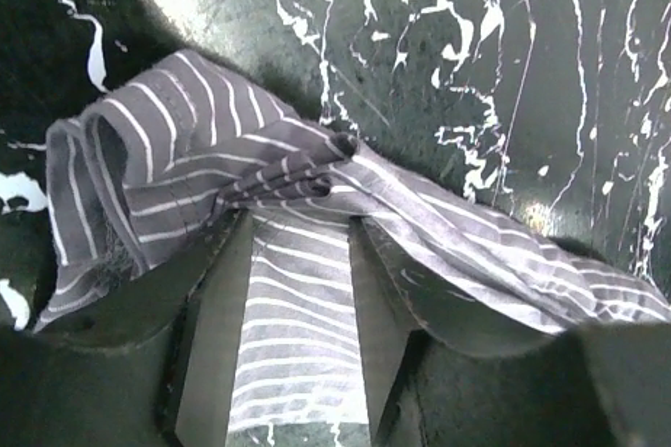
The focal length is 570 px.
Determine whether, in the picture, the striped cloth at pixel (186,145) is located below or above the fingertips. Above.
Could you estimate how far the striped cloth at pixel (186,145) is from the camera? About 126 millimeters.
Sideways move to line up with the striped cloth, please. 24 millimeters to the left.
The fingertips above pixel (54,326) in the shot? Yes.
